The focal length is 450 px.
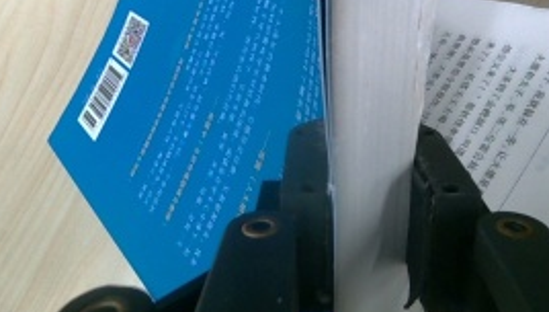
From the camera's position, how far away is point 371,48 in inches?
2.91

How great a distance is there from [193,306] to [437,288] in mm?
42

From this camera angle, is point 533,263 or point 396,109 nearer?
point 533,263

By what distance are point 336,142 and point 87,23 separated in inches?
10.60

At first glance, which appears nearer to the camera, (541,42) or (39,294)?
(541,42)

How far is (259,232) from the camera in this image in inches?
2.83

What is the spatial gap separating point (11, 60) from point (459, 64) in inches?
11.08

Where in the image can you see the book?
(212, 76)

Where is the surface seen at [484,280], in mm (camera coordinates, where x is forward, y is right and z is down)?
(65, 32, 19)

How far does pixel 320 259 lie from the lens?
8.0cm

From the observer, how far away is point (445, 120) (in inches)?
6.17

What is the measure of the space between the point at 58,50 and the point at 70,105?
1.64 inches

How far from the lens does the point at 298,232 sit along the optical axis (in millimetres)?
79

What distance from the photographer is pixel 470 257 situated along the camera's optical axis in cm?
7.4

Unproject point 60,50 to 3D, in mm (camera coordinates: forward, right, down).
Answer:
(300, -139, -69)

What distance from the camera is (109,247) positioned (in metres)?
0.284

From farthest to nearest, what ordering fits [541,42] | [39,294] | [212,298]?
1. [39,294]
2. [541,42]
3. [212,298]

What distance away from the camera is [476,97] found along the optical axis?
154 millimetres
